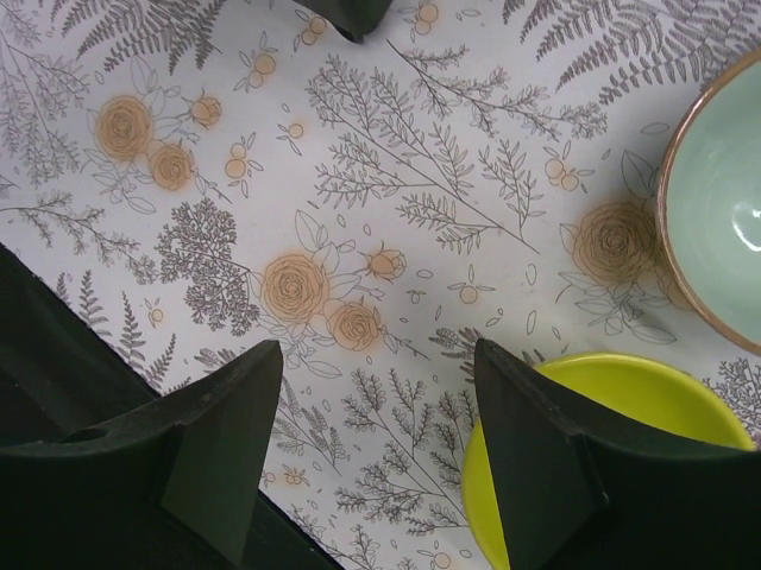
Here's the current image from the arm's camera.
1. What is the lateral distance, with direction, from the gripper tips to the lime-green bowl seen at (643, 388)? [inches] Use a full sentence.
The lateral offset of the lime-green bowl seen at (643, 388) from the gripper fingertips is 4.5in right.
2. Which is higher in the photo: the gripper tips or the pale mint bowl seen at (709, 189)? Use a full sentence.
In the photo, the pale mint bowl seen at (709, 189) appears higher than the gripper tips.
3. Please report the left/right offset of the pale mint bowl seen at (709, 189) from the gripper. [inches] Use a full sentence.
In the left-right direction, the pale mint bowl seen at (709, 189) is displaced from the claw by 5.7in right.
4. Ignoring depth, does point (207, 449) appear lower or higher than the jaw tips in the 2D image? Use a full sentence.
Point (207, 449) is lower in the 2D image.
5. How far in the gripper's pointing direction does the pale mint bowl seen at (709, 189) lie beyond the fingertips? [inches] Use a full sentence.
The forward offset of the pale mint bowl seen at (709, 189) from the gripper's fingertips along the gripper's pointing direction is 3.3in.
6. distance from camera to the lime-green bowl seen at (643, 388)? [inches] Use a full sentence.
The lime-green bowl seen at (643, 388) is at a depth of 7.9in.
